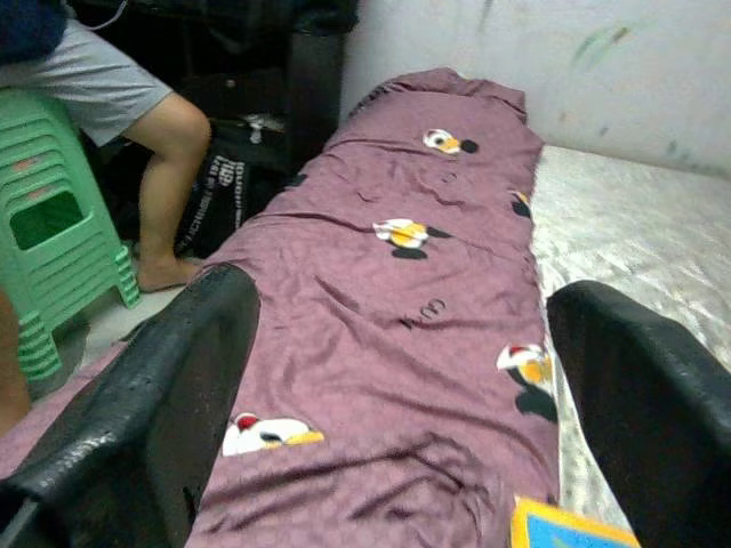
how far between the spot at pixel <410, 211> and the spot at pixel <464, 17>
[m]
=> 0.730 m.
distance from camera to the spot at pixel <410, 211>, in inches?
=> 33.6 in.
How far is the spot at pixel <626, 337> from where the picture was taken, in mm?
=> 75 mm.
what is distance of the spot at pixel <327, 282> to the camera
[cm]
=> 63.7 cm.
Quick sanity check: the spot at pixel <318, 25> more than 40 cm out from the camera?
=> Yes.
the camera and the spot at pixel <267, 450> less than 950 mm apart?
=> Yes.
